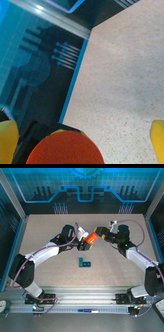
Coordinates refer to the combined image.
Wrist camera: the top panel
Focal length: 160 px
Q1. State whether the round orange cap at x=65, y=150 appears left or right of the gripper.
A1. To bring the tool in line with the round orange cap at x=65, y=150, nudge it left.

